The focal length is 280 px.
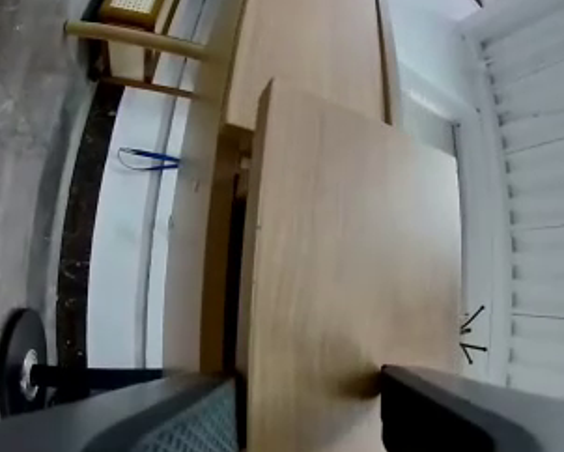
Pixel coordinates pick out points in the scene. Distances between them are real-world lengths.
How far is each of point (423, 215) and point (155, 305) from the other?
0.96 m

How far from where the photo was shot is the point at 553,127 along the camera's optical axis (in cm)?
170.1

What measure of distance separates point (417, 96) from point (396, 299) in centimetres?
243.7

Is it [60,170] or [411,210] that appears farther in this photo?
[60,170]

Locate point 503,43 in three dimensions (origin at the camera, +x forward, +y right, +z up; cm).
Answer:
(211.9, 224.1, 194.9)

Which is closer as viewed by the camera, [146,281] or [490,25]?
[146,281]

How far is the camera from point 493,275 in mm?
1932

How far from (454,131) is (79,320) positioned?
9.734 ft

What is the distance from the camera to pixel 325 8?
18.6 centimetres

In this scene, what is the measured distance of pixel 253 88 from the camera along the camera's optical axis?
15.5 centimetres

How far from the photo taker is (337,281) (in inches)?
3.90

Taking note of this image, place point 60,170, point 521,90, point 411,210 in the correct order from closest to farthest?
1. point 411,210
2. point 60,170
3. point 521,90

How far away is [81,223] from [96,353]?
42.5cm

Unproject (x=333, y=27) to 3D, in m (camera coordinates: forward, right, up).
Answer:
(0.186, 0.035, 0.151)

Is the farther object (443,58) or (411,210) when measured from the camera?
(443,58)

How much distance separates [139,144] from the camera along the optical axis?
3.107 ft

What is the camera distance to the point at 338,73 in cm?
18.1

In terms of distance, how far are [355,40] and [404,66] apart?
198.2cm

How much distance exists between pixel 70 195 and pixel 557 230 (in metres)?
3.03

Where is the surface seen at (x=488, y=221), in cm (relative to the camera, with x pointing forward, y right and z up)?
(201.4, 173.8, 5.0)

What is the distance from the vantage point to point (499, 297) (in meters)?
1.87

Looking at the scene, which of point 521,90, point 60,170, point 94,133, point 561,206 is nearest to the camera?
point 60,170

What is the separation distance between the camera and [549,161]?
173.9cm
